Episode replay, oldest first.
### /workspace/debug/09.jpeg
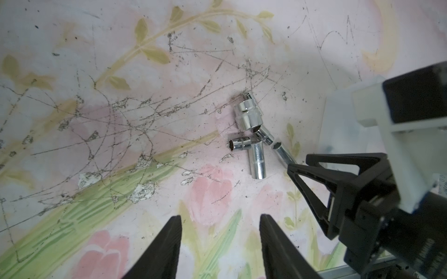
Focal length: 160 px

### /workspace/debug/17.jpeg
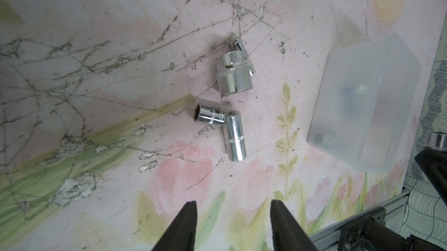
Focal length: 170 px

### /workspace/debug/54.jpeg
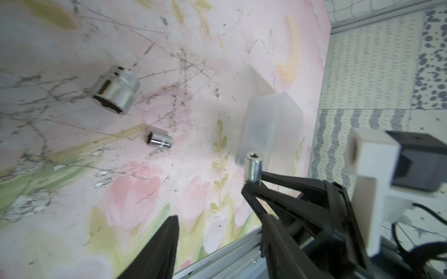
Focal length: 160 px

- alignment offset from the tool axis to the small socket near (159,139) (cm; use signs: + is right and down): -6.9, -0.3
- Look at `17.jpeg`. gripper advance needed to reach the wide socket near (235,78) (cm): 7.8
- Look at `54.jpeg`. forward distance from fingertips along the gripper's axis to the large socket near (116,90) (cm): 7.3
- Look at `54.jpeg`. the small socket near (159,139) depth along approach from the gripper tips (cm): 9.7
